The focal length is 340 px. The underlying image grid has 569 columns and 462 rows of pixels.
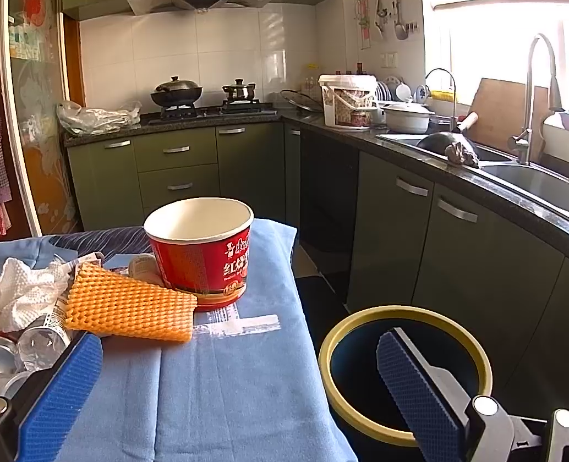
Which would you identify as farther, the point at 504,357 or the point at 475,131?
the point at 475,131

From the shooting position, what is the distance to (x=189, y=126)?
177.6cm

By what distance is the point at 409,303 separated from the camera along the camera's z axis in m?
0.96

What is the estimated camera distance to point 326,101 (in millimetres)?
1332

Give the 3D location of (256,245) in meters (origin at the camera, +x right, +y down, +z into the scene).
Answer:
(-0.045, 0.023, 0.549)

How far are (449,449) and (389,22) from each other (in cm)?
201.5

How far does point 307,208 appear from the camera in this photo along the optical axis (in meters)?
1.75

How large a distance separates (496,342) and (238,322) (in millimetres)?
587

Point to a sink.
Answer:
[540,187]

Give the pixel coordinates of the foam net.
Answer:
(131,303)

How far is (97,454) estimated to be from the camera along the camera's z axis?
208 mm

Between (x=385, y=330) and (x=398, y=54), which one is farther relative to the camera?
(x=398, y=54)

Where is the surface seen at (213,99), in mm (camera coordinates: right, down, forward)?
(-449, -883, 2106)

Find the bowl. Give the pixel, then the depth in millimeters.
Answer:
(202,251), 357 millimeters

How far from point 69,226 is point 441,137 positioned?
1865 mm

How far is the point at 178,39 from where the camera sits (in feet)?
6.60

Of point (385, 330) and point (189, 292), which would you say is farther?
point (385, 330)

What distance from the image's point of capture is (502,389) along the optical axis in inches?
22.75

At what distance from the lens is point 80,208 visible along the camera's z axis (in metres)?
1.76

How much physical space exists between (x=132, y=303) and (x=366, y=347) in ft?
1.09

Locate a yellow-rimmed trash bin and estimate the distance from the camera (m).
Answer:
(359, 379), 0.484 m
